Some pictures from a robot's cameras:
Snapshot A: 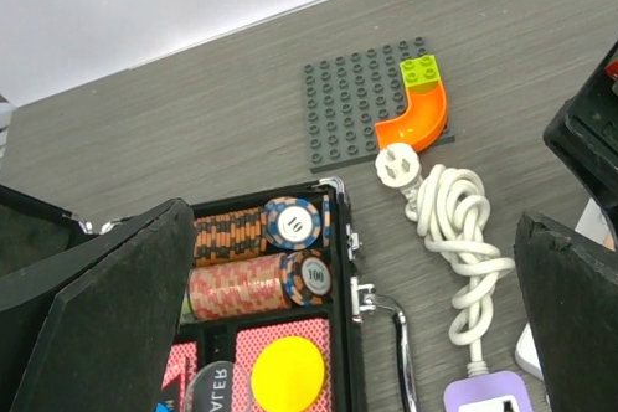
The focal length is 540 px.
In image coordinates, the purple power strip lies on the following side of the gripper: right.
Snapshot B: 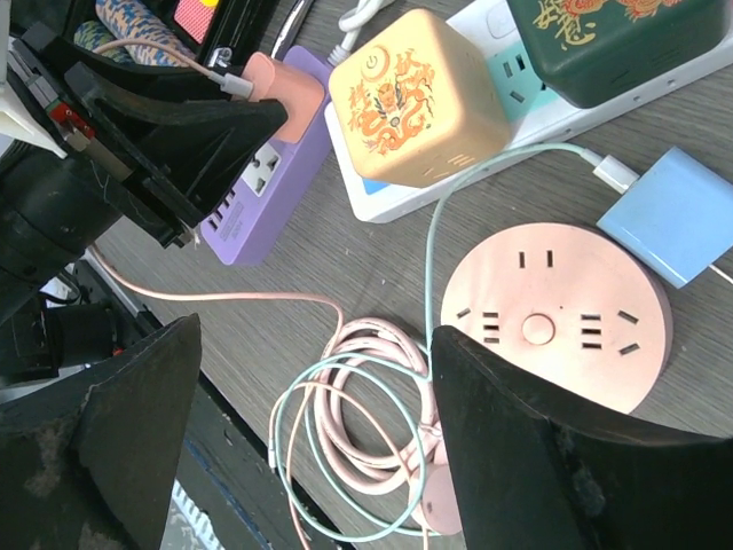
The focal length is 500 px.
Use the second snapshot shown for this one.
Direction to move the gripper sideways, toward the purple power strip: left.
